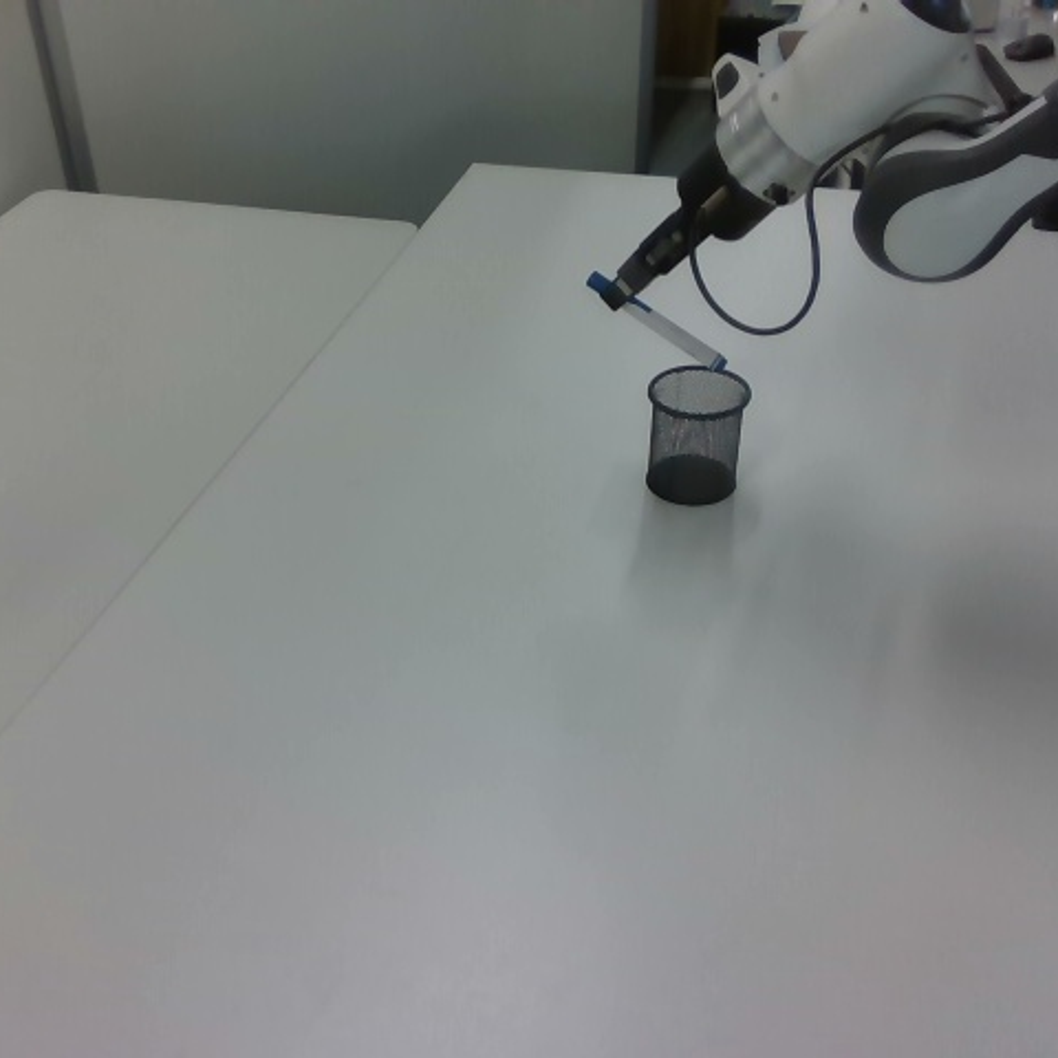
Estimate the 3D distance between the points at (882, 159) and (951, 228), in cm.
7.8
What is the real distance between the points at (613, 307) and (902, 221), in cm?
30.4
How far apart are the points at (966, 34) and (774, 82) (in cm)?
13.3
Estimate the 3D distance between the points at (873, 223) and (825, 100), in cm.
9.9
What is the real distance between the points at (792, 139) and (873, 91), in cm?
6.7
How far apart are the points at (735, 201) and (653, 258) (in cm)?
7.8
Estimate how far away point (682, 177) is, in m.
1.081
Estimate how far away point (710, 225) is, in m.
1.070
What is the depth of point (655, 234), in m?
1.120
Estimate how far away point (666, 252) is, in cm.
109.0
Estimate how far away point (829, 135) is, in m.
0.982
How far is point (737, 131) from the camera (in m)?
1.019
